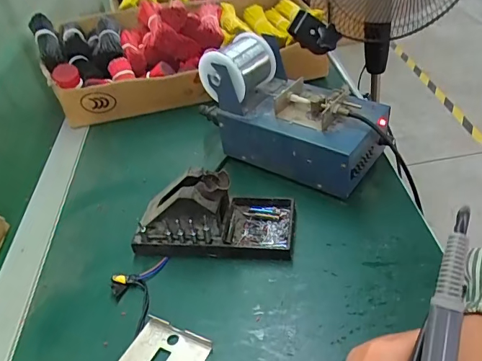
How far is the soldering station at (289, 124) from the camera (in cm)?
51.4
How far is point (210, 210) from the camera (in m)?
0.40
